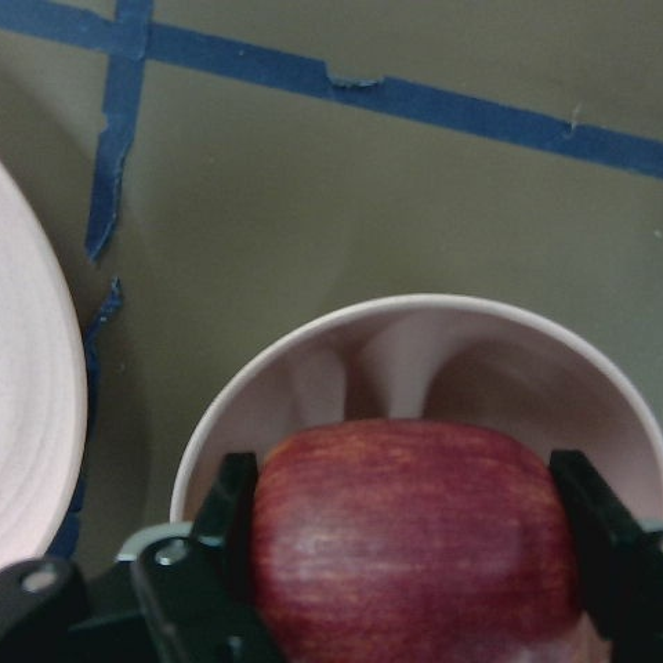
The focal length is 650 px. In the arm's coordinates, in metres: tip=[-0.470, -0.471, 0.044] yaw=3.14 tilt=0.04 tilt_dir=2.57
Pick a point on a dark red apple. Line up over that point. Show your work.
Dark red apple: pixel (406, 531)
Spot straight below the gripper: (401, 485)
Gap right in the picture ≈ -0.002 m
Gap up in the picture ≈ 0.011 m (measured parallel to the ground, though from here the point appears below the landing spot)
Picture right, in the arm's axes = (cos(yaw), sin(yaw)) = (cos(3.14), sin(3.14)) = (-1.000, 0.002)
Picture up, in the arm's axes = (-sin(yaw), cos(yaw)) = (-0.002, -1.000)
Move = gap right × picture right + gap up × picture up = -0.002 × (-1.000, 0.002) + 0.011 × (-0.002, -1.000) = (0.002, -0.011) m
Goal = tip + move = (-0.470, -0.471) + (0.002, -0.011) = (-0.468, -0.482) m
Length of the move = √(0.002² + (-0.011)²) = 0.011 m
Lined up already (within 0.02 m)? 0.011 < 0.02, so yes
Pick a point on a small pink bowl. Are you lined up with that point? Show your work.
Small pink bowl: pixel (482, 347)
Spot straight below the gripper: (401, 485)
Gap right in the picture ≈ 0.026 m
Gap up in the picture ≈ 0.026 m
Picture right, in the arm's axes = (cos(yaw), sin(yaw)) = (cos(3.14), sin(3.14)) = (-1.000, 0.002)
Picture up, in the arm's axes = (-sin(yaw), cos(yaw)) = (-0.002, -1.000)
Move = gap right × picture right + gap up × picture up = 0.026 × (-1.000, 0.002) + 0.026 × (-0.002, -1.000) = (-0.026, -0.026) m
Goal = tip + move = (-0.470, -0.471) + (-0.026, -0.026) = (-0.496, -0.497) m
Length of the move = √((-0.026)² + (-0.026)²) = 0.037 m
Lined up (within 0.02 m)? 0.037 ≥ 0.02, so no
